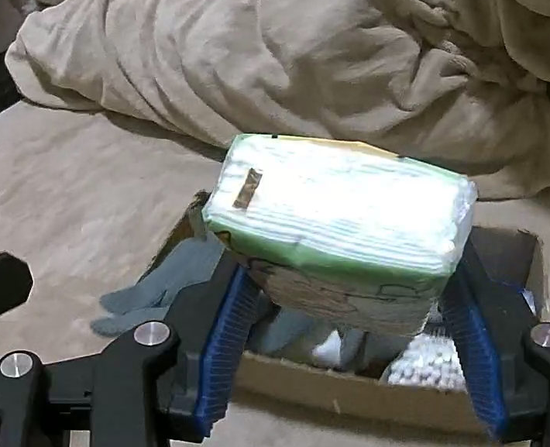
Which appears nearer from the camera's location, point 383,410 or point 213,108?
point 383,410

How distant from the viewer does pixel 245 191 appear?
92 mm

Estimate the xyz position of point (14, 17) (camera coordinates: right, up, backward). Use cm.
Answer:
(-115.1, 79.2, -168.8)

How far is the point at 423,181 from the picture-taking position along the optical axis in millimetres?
87

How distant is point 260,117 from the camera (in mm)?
483

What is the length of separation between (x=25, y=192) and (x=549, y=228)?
1.940 feet

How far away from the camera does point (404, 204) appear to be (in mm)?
86

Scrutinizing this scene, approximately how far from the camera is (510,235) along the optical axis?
288 mm

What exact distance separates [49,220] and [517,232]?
0.47 meters

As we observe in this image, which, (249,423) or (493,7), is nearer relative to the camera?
(249,423)

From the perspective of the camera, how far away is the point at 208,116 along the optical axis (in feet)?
1.73

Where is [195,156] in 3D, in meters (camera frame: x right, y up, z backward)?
(-0.093, 0.075, -0.552)

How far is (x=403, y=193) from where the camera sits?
8.7 cm

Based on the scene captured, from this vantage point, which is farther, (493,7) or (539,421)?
(493,7)

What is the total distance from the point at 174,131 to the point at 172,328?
55.3cm

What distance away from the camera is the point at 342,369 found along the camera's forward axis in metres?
0.25

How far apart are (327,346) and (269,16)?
331 mm

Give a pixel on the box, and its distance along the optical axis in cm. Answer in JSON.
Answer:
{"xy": [356, 394], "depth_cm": 25.0}
